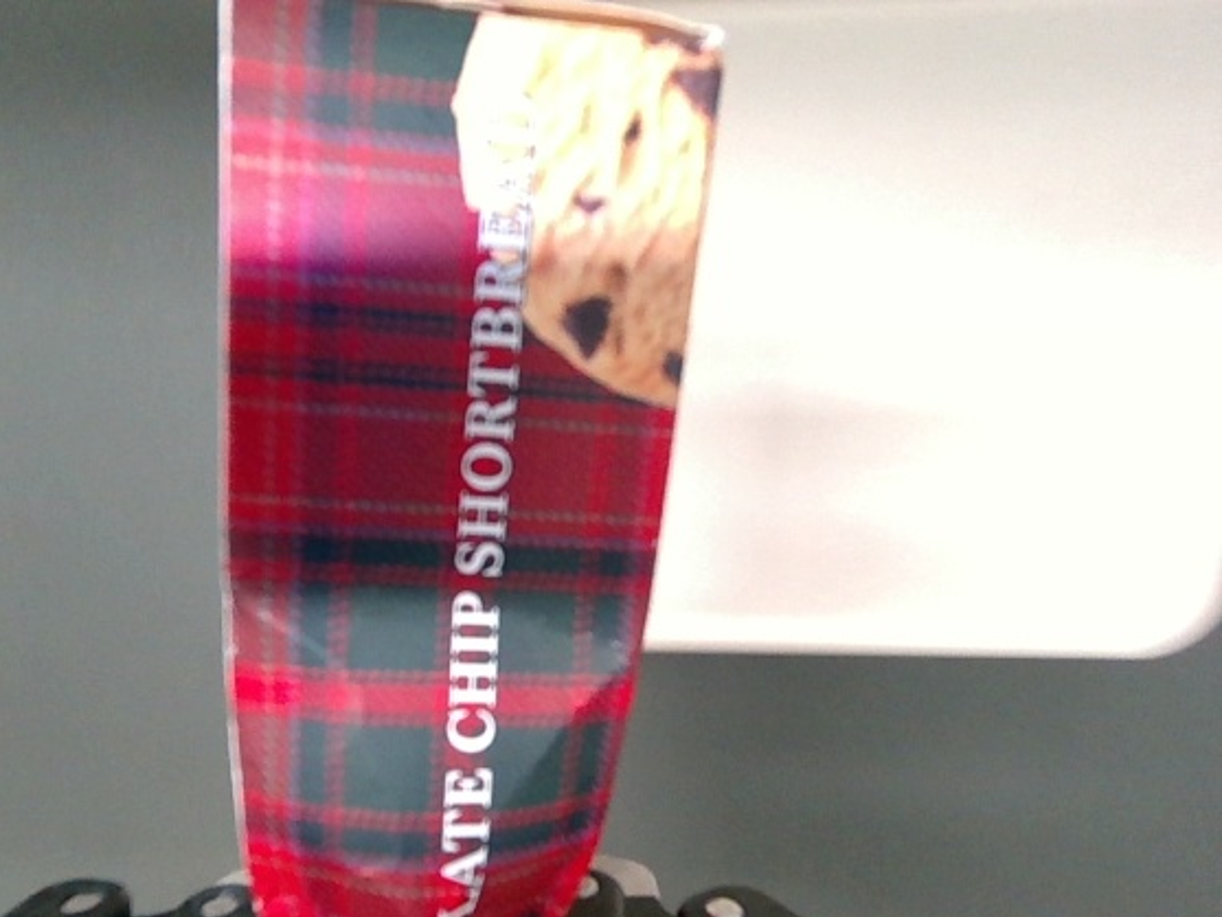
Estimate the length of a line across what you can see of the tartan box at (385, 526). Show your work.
Actual size ≈ 4.0 cm
Edge pixels: (224, 526), (659, 526)
Apparent size = 659 - 224 = 435 px
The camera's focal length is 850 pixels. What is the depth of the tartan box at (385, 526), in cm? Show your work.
Depth = focal length * actual size / apparent size = 850 * 4.0 / 435 = 7.8 cm
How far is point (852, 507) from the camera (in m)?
0.39
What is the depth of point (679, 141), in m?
0.07
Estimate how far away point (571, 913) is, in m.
0.11
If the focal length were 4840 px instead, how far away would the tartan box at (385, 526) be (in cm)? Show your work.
Depth = focal length * actual size / apparent size = 4840 * 4.0 / 435 = 44.5 cm
